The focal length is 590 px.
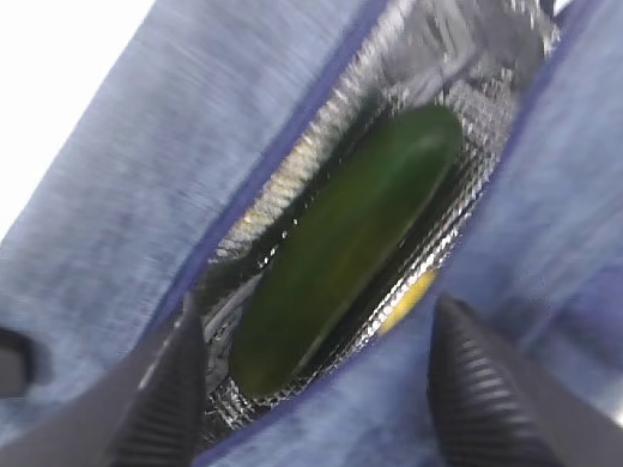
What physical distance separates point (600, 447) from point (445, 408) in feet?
0.134

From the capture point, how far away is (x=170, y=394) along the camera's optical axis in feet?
0.315

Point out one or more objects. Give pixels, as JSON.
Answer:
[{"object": "cucumber", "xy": [343, 249]}]

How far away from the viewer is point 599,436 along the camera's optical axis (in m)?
0.073

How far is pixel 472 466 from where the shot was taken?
0.096 meters

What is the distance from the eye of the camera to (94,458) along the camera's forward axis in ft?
0.228

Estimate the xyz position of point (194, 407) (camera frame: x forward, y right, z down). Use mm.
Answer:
(111, -22, 32)

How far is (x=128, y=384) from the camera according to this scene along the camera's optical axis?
0.087m

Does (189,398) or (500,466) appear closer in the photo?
(500,466)

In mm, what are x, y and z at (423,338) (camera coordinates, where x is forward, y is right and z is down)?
(139, 26, 25)

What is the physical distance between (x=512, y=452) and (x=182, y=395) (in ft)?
0.177

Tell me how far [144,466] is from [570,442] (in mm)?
56

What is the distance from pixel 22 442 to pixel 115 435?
0.44 inches

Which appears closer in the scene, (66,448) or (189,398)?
(66,448)

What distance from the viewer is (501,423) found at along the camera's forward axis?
0.083m

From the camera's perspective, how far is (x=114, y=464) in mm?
71

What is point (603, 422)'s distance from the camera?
7.7 centimetres
